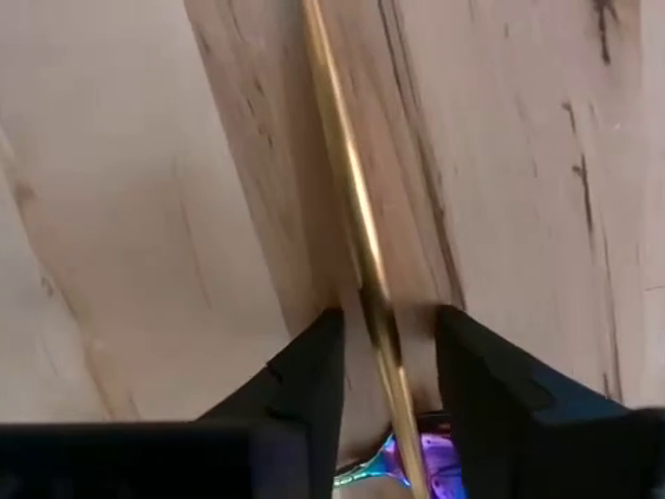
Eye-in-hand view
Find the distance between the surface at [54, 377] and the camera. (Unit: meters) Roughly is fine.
0.11 meters
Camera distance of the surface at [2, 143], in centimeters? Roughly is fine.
9 centimeters
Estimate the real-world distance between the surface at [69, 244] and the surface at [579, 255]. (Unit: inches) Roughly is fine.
4 inches
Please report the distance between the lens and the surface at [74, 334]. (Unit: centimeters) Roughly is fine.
10 centimeters
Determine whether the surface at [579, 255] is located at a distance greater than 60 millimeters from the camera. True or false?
True
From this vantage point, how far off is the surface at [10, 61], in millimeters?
85 millimeters
